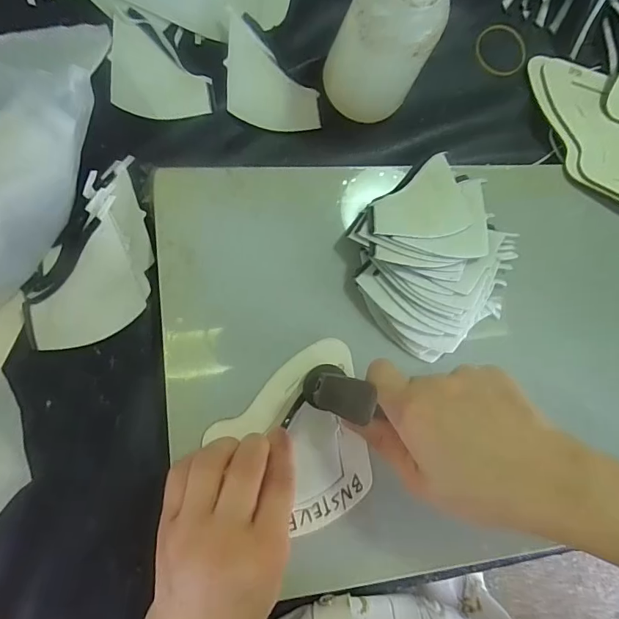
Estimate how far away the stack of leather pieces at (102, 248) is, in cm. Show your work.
Edge pixels: (132, 157), (30, 344)
Actual size ≈ 14.0 cm
Size in the image = sqrt((132 - 30)^2 + (344 - 157)^2) = 213 px
Focal length ≈ 440 px
Distance from the camera = focal length * actual size / size in the image = 440 * 14.0 / 213 = 28.9 cm
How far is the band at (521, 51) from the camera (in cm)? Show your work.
Edge pixels: (500, 24), (500, 77)
Actual size ≈ 4.5 cm
Size in the image = 77 - 24 = 53 px
Distance from the camera = focal length * actual size / size in the image = 440 * 4.5 / 53 = 37.4 cm
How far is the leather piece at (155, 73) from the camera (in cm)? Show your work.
Edge pixels: (141, 22), (141, 117)
Actual size ≈ 6.8 cm
Size in the image = 117 - 22 = 95 px
Distance from the camera = focal length * actual size / size in the image = 440 * 6.8 / 95 = 31.5 cm
